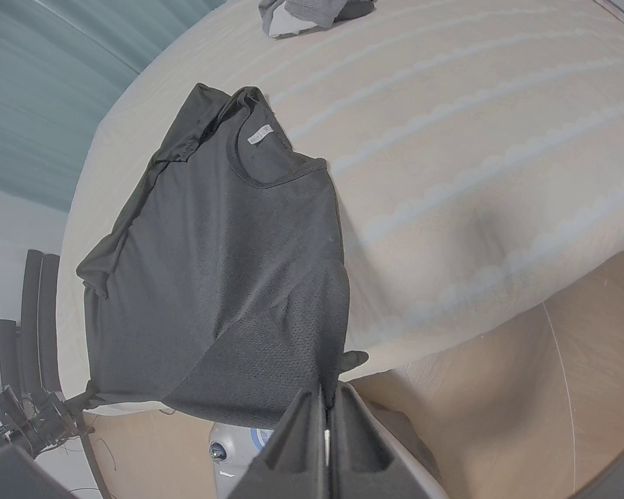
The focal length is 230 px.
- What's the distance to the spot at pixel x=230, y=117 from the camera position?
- Approx. 11.6 in
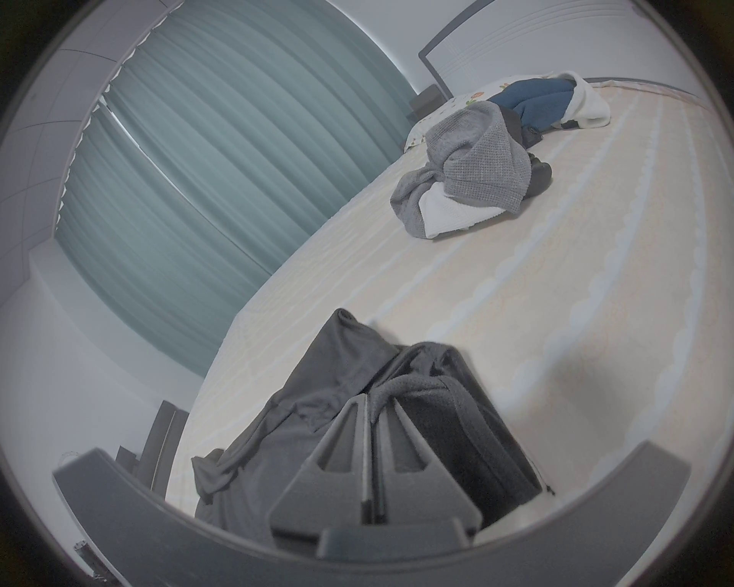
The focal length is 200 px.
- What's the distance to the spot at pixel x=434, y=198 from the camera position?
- Approx. 9.4 in
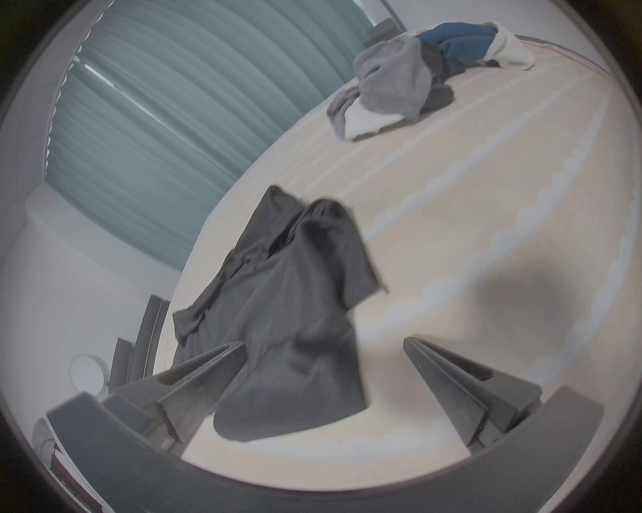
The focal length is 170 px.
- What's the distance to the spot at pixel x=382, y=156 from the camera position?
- Approx. 7.6 in
